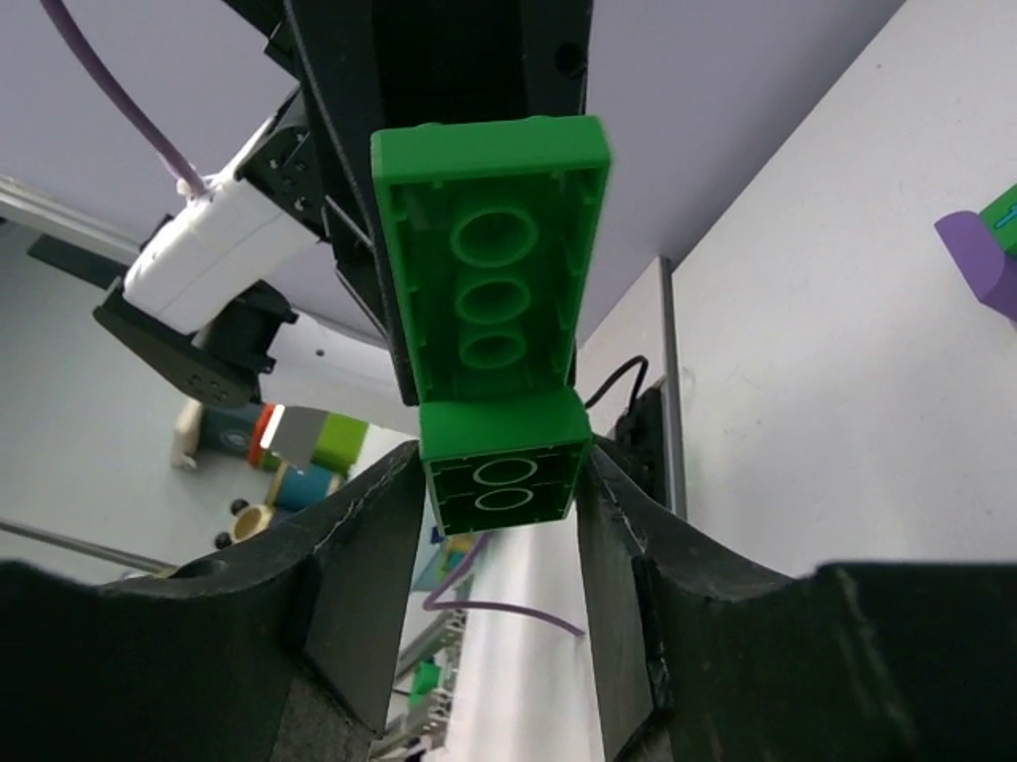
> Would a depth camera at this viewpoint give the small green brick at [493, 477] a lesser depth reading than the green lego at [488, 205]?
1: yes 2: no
2
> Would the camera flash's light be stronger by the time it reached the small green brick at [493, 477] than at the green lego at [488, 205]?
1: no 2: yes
1
